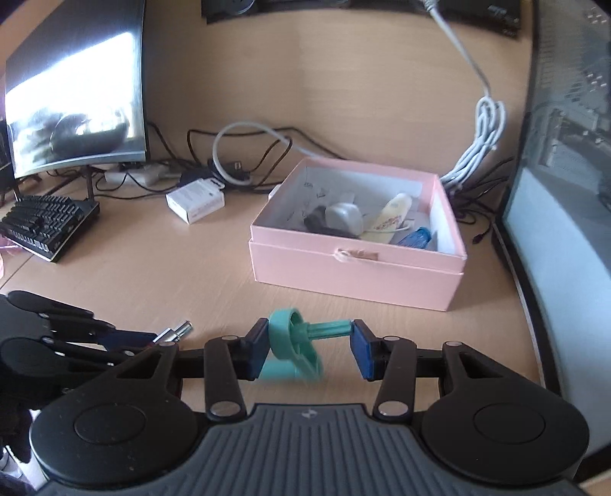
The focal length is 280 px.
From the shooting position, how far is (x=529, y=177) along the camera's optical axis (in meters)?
0.259

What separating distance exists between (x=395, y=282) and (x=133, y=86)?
1.485 ft

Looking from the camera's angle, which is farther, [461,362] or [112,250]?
[112,250]

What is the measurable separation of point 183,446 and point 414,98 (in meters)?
0.451

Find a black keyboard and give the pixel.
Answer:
(46, 225)

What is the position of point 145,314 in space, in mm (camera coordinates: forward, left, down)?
(258, 169, 57)

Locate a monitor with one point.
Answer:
[76, 95]

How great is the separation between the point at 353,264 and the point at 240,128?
0.348 m

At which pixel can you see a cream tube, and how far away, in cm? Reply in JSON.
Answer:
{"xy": [389, 221], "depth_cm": 35.0}

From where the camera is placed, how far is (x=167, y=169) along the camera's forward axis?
53.6 cm

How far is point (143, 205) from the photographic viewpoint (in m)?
0.444

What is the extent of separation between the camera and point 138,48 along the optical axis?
279 mm

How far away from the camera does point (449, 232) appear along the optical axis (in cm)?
27.4

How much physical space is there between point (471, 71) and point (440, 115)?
0.090 metres

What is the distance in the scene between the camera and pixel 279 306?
27.1 centimetres

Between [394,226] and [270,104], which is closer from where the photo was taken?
[394,226]

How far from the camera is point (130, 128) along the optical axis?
351 millimetres

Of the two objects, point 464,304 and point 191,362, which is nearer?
point 191,362

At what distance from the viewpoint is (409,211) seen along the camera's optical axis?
0.393 meters

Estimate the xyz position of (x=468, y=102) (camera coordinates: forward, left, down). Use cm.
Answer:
(32.3, -23.5, -23.1)
